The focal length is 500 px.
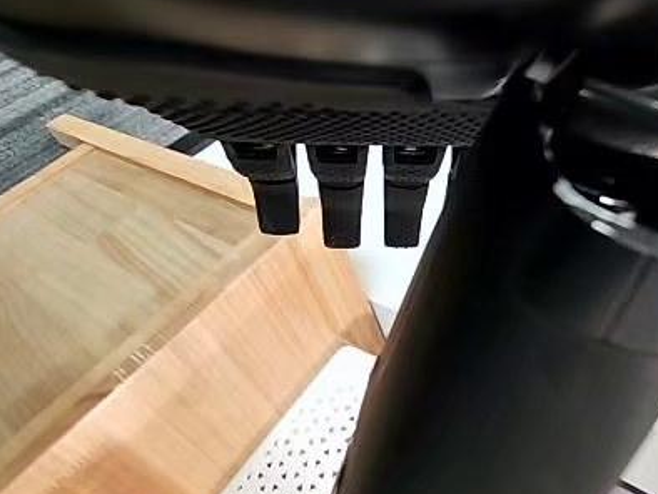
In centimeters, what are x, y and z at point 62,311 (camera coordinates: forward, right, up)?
(34.8, -16.9, -4.1)

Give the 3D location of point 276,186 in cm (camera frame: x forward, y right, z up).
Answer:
(17.4, -1.7, 2.0)

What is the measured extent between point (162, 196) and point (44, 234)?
98mm

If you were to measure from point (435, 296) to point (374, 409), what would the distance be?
0.87 inches

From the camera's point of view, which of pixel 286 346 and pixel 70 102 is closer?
pixel 286 346

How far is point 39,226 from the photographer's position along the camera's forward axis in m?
0.430

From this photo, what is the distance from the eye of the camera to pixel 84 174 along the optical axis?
0.463 meters

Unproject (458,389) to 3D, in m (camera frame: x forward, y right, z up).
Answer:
(0.065, 0.017, -0.019)

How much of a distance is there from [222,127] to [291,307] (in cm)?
28.6

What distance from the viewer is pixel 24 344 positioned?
1.111 feet

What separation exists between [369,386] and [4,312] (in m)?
0.361

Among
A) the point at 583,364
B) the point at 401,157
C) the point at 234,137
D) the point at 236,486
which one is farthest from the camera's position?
the point at 236,486

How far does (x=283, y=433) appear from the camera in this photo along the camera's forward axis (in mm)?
372

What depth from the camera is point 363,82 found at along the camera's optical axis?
0.202 feet

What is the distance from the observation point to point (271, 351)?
0.360 meters

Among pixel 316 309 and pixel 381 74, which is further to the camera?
pixel 316 309

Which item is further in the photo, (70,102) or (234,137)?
(70,102)

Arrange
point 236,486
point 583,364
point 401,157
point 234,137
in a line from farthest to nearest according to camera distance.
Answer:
point 236,486
point 401,157
point 234,137
point 583,364

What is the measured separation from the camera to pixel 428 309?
68 mm

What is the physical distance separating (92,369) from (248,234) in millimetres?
116

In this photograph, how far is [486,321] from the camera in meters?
0.061

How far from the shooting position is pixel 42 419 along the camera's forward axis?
0.962 ft

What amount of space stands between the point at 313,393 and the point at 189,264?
132 millimetres
